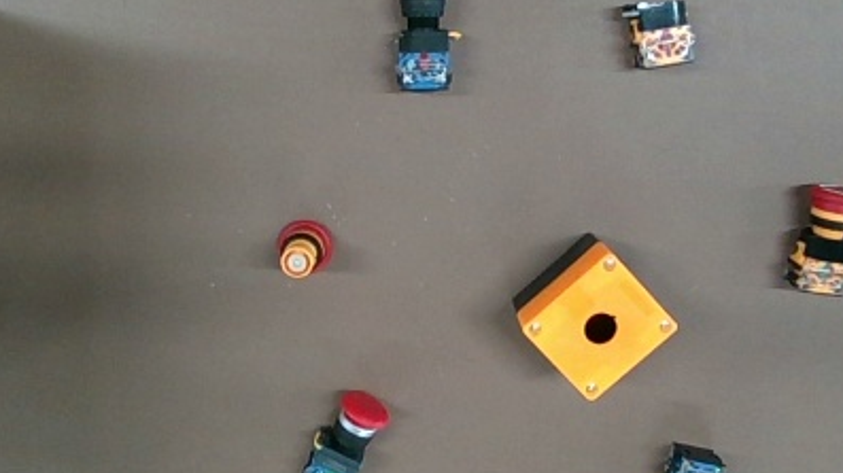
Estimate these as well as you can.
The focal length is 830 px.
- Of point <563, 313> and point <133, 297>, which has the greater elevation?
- point <563, 313>
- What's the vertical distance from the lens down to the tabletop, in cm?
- 57.1 centimeters
